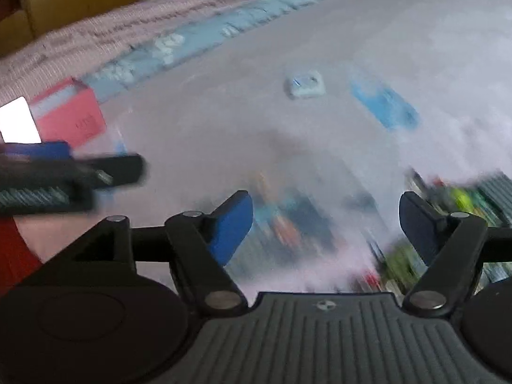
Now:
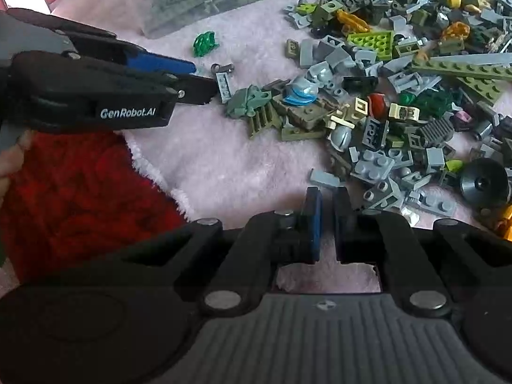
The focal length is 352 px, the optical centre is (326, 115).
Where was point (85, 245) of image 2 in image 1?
out of view
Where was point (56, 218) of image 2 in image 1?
out of view
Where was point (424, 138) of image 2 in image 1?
out of view
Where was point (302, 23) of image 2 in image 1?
hidden
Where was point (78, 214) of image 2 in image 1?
out of view
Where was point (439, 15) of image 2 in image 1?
hidden
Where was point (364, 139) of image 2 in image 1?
out of view
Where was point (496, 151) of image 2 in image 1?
out of view
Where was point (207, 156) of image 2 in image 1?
out of view
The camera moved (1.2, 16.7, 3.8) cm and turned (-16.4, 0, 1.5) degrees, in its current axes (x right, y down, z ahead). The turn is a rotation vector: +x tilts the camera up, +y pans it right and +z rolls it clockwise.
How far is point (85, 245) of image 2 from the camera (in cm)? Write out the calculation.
In image 1: out of view, so can't triangulate
Depth by eye ≈ 14.9 cm
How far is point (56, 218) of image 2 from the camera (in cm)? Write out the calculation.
In image 1: out of view, so can't triangulate
Depth by eye ≈ 15.9 cm
